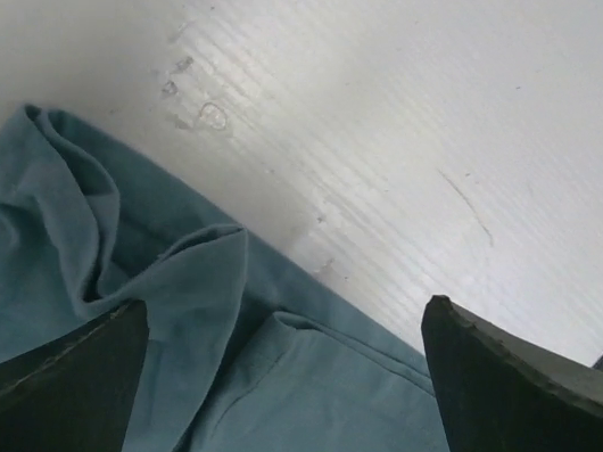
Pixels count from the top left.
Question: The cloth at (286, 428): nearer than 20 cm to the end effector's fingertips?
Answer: yes

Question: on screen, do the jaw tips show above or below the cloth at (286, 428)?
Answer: above

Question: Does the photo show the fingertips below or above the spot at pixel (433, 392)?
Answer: above

